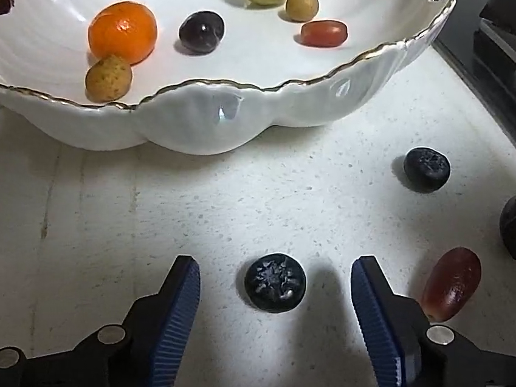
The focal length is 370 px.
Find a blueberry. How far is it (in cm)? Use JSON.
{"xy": [275, 281], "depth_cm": 12.7}
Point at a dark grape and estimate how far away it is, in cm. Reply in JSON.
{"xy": [201, 31], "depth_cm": 21.0}
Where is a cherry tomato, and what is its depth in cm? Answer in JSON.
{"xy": [323, 33], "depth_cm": 21.9}
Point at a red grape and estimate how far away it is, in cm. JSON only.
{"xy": [451, 283], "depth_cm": 12.2}
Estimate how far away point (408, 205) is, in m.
0.161
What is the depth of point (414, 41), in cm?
13.4
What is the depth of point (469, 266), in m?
0.125
